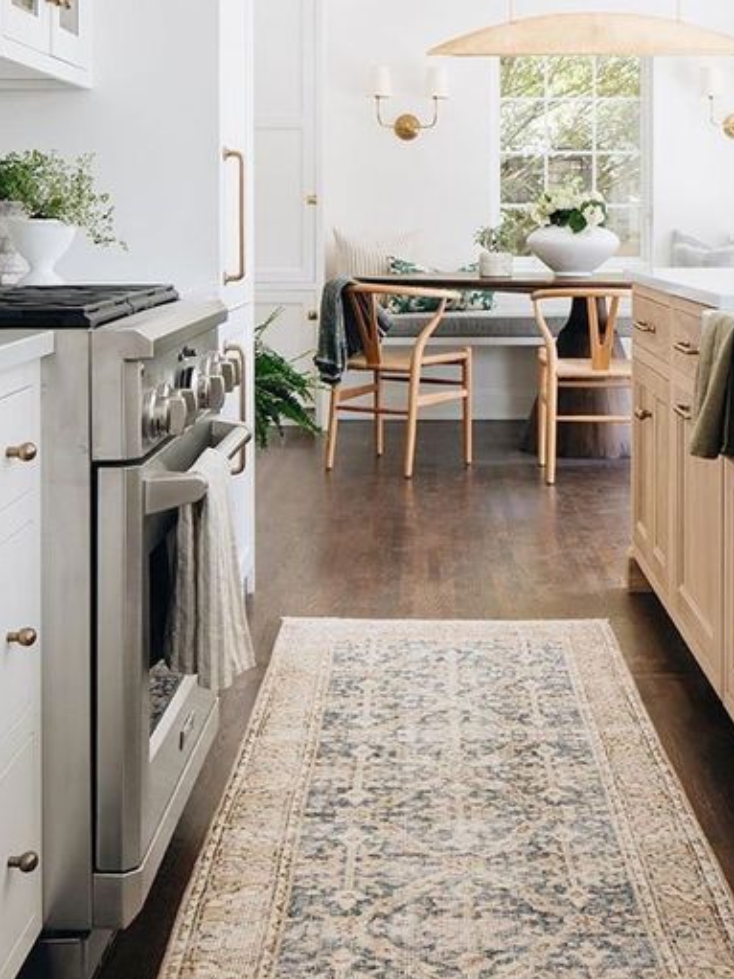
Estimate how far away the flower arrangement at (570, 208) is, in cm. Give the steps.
Edge pixels: (534, 209), (607, 212)
Actual size ≈ 32.6 cm
Size in pixels = √((607 - 534)² + (212 - 209)²) = 73 px
Focal length ≈ 1460 px
Distance from the camera = focal length · actual size / size in pixels = 1460 · 32.6 / 73 = 652.0 cm
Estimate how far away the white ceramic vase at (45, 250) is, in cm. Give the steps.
Edge pixels: (45, 218), (45, 284)
Actual size ≈ 13.5 cm
Size in pixels = 284 - 218 = 66 px
Distance from the camera = focal length · actual size / size in pixels = 1460 · 13.5 / 66 = 298.6 cm
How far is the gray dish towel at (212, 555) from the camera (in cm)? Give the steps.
Edge pixels: (214, 447), (212, 691)
Actual size ≈ 37.0 cm
Size in pixels = √((214 - 212)² + (691 - 447)²) = 244 px
Distance from the camera = focal length · actual size / size in pixels = 1460 · 37.0 / 244 = 221.4 cm
